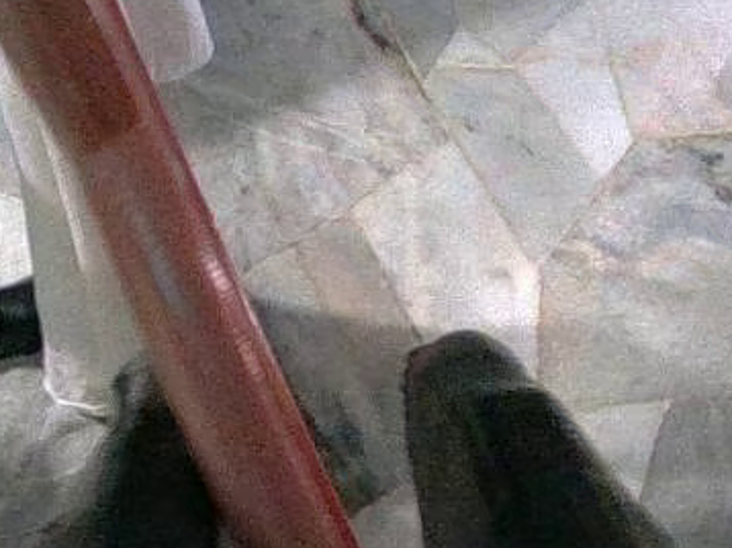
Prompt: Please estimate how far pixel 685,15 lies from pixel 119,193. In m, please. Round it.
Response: 1.08m

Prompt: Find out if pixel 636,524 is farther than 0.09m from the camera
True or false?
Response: False

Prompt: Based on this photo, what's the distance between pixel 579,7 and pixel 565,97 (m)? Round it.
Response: 0.12m

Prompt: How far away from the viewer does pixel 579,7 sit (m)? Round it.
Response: 1.01m

